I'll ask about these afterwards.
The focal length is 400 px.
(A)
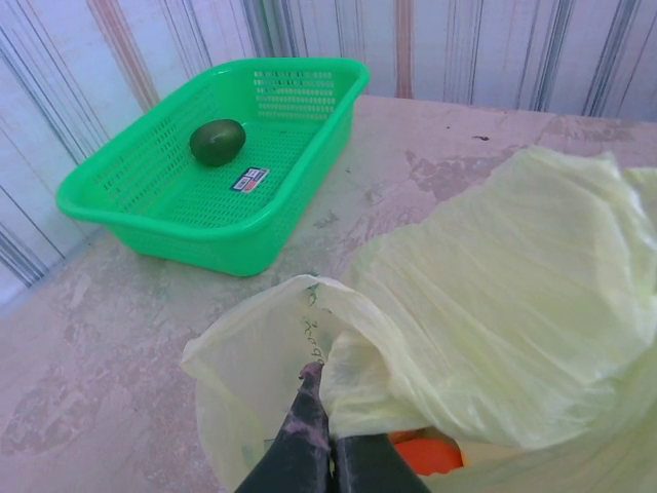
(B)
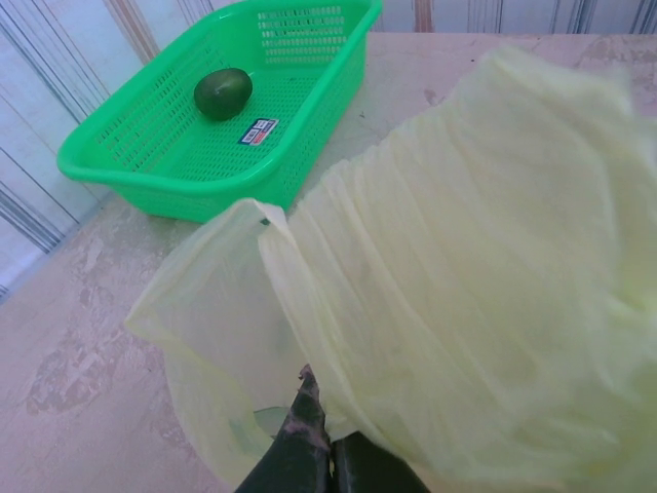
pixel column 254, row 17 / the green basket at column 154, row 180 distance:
36 cm
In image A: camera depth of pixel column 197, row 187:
55 cm
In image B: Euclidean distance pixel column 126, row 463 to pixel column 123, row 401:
5 cm
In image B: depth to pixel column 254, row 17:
57 cm
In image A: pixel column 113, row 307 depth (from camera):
42 cm
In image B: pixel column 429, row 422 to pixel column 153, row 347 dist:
32 cm
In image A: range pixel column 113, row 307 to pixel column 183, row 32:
43 cm
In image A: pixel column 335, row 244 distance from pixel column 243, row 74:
35 cm
